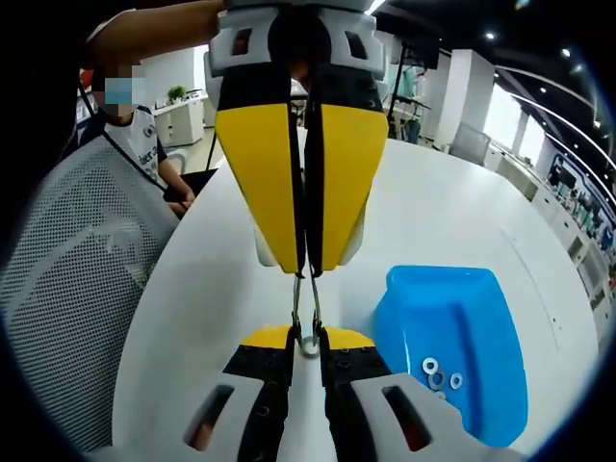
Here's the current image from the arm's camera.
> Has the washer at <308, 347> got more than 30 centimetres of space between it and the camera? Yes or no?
No
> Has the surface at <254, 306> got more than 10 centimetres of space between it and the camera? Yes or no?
Yes
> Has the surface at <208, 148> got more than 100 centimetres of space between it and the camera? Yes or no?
Yes
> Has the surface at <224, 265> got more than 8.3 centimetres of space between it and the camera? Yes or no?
Yes
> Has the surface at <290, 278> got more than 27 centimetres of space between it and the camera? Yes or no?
No
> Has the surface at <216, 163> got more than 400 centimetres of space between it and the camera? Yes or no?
No
